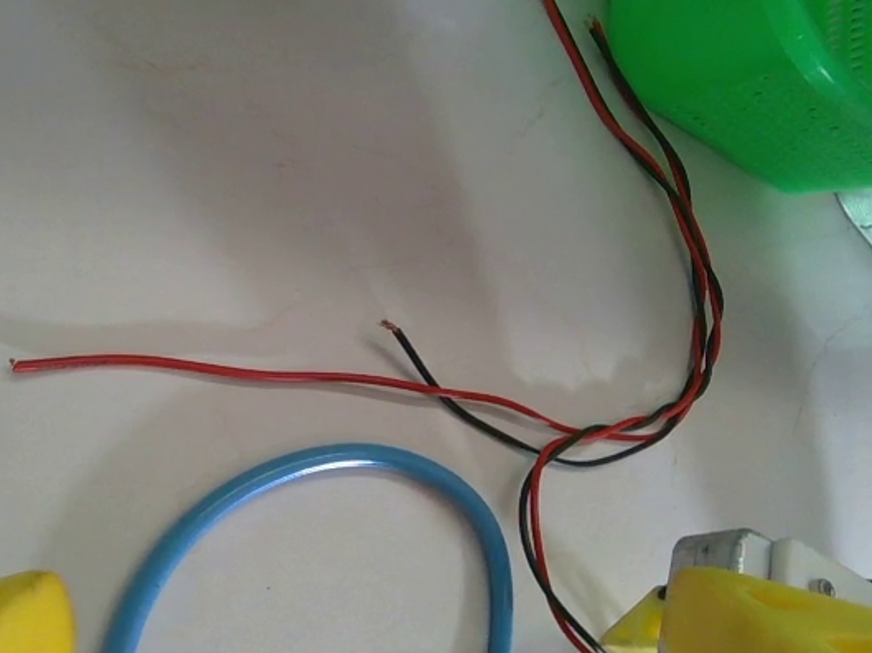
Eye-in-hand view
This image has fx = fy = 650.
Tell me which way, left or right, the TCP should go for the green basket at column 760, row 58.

right

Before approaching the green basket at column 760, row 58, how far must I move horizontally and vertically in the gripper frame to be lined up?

right 6.4 inches / up 2.8 inches

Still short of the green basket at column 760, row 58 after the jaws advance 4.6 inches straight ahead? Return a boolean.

true

